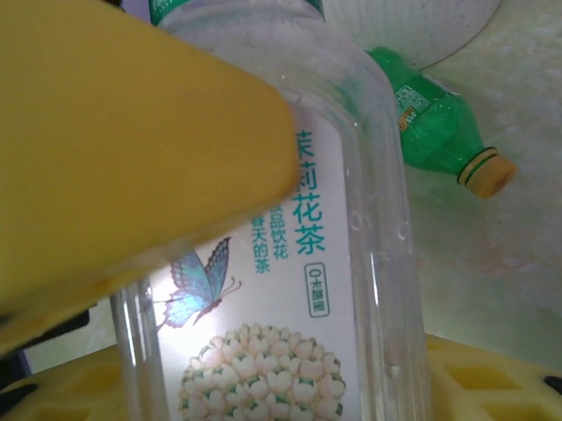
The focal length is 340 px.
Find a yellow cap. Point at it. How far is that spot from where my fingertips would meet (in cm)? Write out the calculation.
Where the fingertips would meet: pixel (289, 344), depth ≈ 9.3 cm
Yellow cap: pixel (490, 171), depth ≈ 21.8 cm
Forward = object depth − fingertip depth = 21.8 − 9.3 = 12.5 cm
Right of the fingertips ≈ 13.1 cm
Down from the fingertips ≈ -6.2 cm
Total distance = √(forward² + right² + down²) = √(12.5² + 13.1² + (-6.2)²) = 19.1 cm
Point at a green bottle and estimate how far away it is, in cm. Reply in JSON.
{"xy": [440, 135], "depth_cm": 23.4}
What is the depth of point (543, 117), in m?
0.264
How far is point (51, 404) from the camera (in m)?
0.058
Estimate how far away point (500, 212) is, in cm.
24.5
